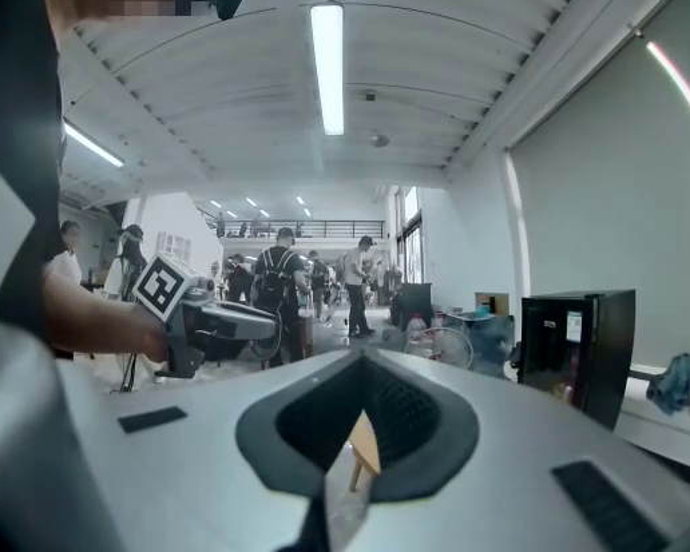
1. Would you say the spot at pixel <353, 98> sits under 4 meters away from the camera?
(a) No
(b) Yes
b
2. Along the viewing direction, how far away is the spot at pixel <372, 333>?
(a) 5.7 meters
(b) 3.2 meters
b
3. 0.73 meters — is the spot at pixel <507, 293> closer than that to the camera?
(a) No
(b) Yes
a
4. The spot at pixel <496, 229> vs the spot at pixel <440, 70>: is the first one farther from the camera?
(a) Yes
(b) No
a
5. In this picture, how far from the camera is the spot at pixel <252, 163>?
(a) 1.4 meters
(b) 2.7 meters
b
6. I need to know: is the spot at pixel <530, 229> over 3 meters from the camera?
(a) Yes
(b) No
b
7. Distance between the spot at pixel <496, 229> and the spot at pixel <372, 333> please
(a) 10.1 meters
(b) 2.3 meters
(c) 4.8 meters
b
